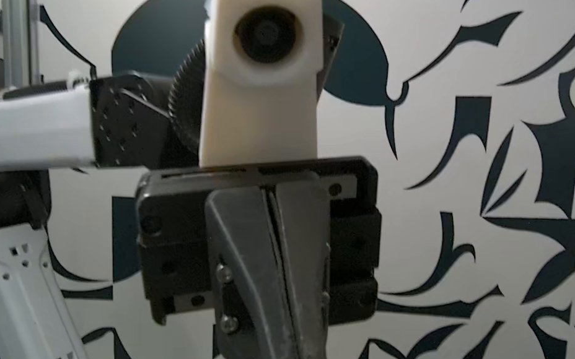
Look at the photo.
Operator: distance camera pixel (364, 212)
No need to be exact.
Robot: Close to 19 centimetres.
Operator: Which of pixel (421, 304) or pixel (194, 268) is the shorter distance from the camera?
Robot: pixel (194, 268)
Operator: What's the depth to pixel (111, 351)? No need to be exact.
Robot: It's 73 centimetres away.
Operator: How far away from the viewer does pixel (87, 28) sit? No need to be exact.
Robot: Around 65 centimetres.
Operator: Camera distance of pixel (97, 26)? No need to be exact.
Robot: 65 centimetres, roughly.
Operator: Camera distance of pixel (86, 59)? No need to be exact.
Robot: I'd say 66 centimetres.
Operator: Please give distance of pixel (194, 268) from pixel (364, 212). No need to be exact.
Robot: 8 centimetres or so.
